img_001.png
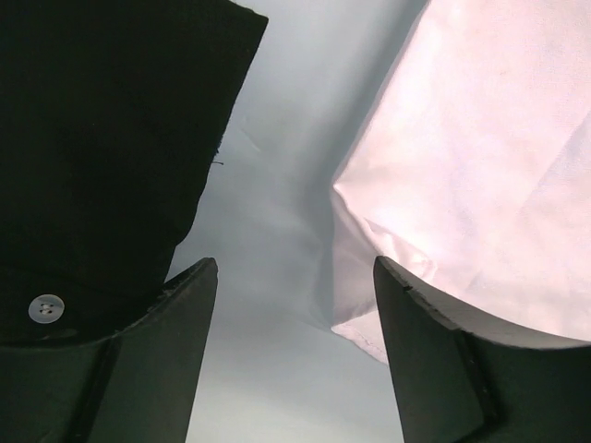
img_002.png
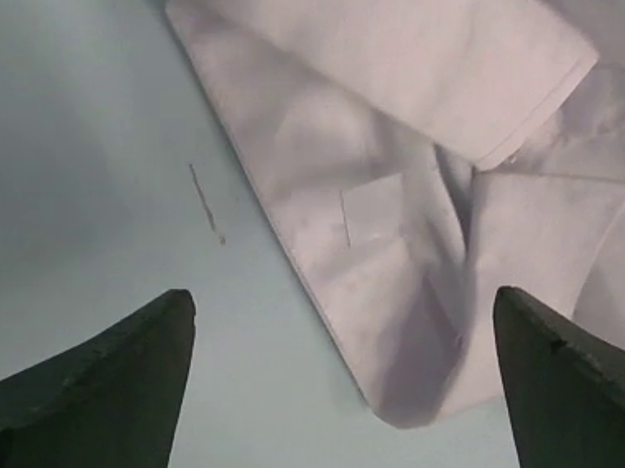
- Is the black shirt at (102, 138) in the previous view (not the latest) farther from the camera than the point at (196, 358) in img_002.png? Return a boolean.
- false
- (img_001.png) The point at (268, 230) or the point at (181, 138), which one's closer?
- the point at (181, 138)
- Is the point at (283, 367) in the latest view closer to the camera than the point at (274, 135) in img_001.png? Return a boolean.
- false
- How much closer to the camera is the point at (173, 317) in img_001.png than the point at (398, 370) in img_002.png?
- 12.7 centimetres
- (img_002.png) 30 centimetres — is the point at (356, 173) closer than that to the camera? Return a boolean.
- true
